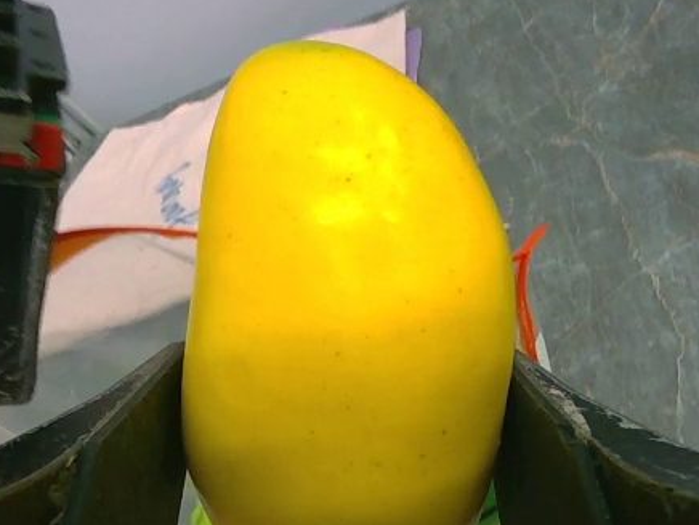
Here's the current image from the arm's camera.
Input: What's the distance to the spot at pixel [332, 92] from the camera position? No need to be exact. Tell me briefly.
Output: 4 inches from the camera.
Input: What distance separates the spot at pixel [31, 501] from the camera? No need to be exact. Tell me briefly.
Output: About 3 inches.
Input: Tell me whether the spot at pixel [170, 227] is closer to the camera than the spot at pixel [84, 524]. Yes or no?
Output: no
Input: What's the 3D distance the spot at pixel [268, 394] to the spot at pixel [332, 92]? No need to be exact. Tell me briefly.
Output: I'd say 2 inches.
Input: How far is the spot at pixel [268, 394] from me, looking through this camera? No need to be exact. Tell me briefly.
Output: It's about 4 inches away.
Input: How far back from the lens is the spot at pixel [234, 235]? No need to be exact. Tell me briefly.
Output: It's roughly 4 inches from the lens.
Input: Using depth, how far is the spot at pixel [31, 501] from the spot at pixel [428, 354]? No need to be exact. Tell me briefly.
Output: 2 inches
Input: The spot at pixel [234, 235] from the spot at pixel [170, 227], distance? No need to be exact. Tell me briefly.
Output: roughly 18 inches
